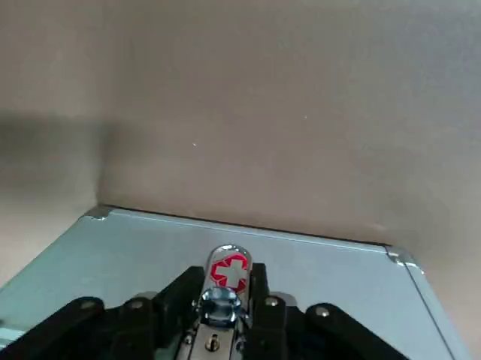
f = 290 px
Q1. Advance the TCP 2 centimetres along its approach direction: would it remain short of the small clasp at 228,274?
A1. No.

